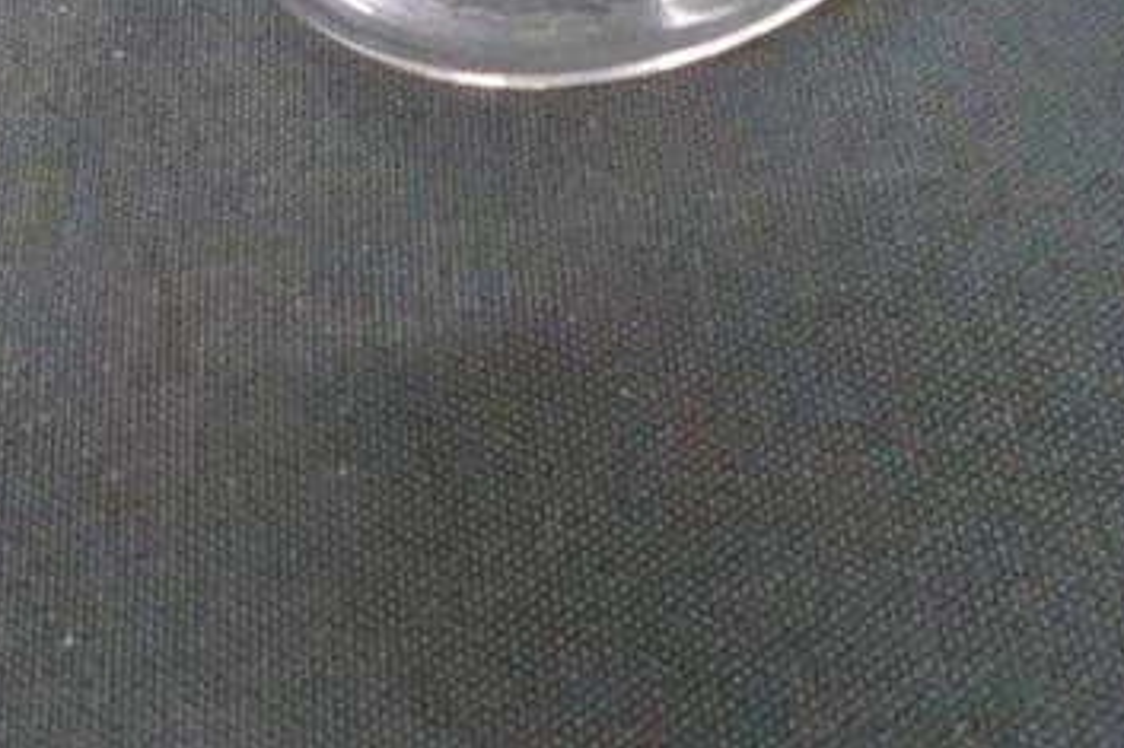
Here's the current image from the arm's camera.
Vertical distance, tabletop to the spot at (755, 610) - 0.0 cm.
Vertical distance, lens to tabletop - 11.7 cm.
